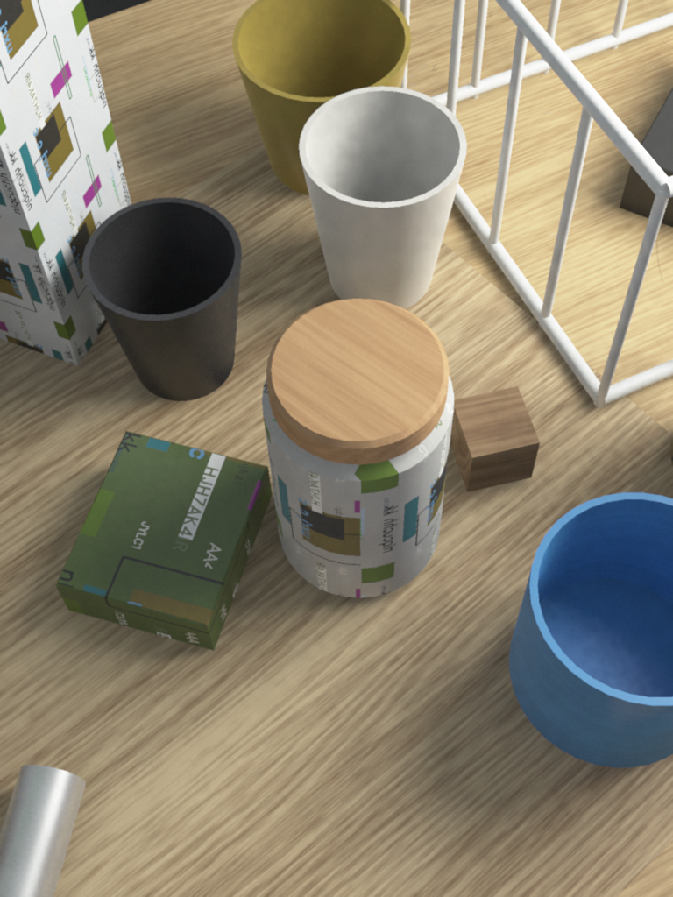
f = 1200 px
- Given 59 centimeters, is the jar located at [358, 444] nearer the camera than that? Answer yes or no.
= Yes
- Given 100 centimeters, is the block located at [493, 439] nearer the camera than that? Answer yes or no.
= Yes
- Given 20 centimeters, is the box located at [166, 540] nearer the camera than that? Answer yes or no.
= No
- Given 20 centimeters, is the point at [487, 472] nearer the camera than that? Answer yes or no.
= No
